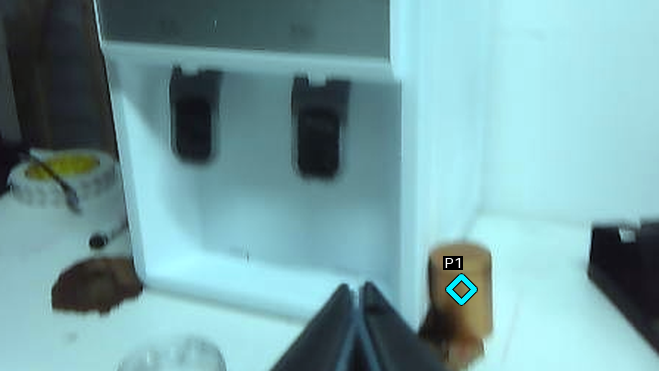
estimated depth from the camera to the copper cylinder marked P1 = 49.1 centimeters.
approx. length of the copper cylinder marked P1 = 7.1 centimeters.
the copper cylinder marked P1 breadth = 4.5 centimeters.
